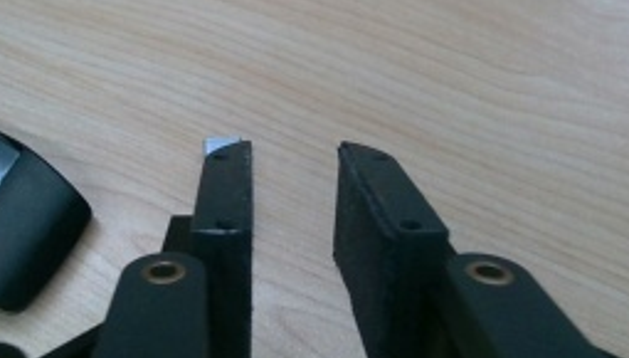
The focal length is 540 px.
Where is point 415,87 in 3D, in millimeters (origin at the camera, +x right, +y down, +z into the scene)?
(38, -35, 210)

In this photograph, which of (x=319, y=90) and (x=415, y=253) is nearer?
(x=415, y=253)

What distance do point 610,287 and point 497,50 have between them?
0.323ft

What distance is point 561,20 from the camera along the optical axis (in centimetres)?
23.8

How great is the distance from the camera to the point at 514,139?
0.204 m

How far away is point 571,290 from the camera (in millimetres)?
179

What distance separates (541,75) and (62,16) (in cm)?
19.4

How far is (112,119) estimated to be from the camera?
0.185m

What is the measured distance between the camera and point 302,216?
0.178 meters

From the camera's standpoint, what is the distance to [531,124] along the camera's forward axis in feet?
0.684

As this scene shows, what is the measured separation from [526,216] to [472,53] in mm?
72

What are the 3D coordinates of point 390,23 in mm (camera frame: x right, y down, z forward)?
(31, -65, 225)

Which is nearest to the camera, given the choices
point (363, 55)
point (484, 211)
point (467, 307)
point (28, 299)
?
point (467, 307)

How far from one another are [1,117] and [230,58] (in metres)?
0.087

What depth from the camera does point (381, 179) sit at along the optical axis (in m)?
0.088

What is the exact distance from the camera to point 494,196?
191 mm

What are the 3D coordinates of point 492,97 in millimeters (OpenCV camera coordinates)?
(67, -31, 213)

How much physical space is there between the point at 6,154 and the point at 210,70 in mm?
80

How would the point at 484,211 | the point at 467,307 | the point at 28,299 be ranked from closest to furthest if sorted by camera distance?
the point at 467,307
the point at 28,299
the point at 484,211

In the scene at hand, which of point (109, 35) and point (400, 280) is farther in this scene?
point (109, 35)

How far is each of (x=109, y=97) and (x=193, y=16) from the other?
51 mm

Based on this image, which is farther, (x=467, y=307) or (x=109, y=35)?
(x=109, y=35)

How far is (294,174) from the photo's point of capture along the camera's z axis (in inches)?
7.27
